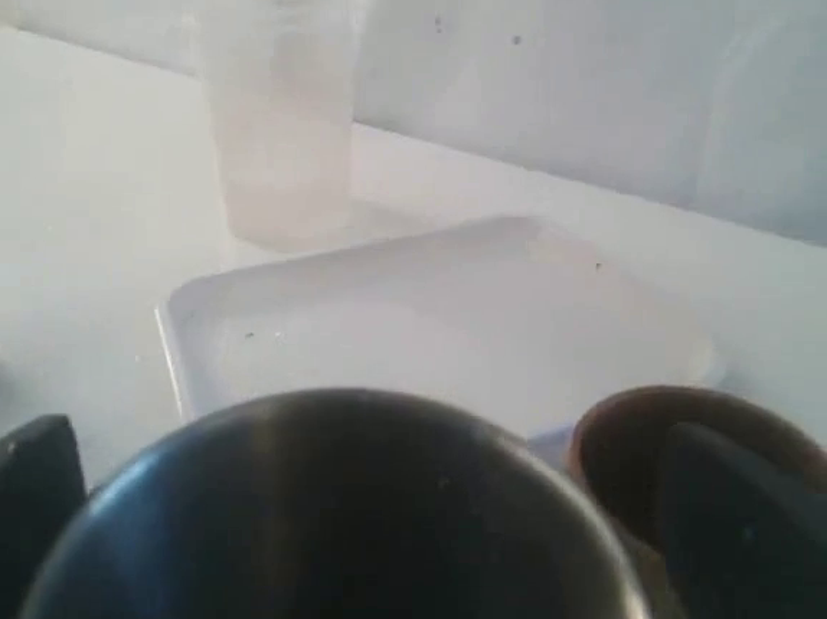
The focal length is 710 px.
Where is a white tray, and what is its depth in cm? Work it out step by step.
Pixel: (454, 320)
Edge pixels: (178, 395), (674, 294)
Size in the image = √((674 - 178)² + (395 - 294)²) = 506 px
Physical size ≈ 25.9 cm
Distance from the camera = focal length × physical size / size in the image = 710 × 25.9 / 506 = 36.3 cm
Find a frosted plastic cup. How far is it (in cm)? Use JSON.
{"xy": [283, 115], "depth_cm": 42.4}
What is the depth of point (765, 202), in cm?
44.3
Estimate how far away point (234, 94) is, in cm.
41.7
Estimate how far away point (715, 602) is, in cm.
8.4
